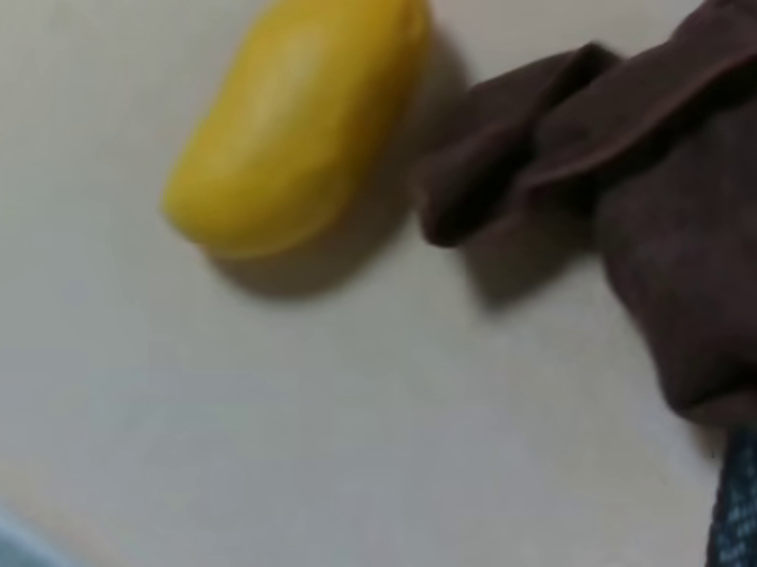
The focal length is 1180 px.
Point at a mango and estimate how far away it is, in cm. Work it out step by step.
Location: (297, 107)
Edges: (229, 68), (381, 153)
Apparent size = √((381 - 229)² + (153 - 68)²) = 174 px
True size ≈ 6.1 cm
Depth = focal length · true size / apparent size = 1180 · 6.1 / 174 = 41.4 cm
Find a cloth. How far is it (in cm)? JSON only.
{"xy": [693, 210], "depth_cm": 36.0}
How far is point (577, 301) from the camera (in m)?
0.409
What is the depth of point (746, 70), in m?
0.355
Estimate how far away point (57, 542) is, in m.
0.429
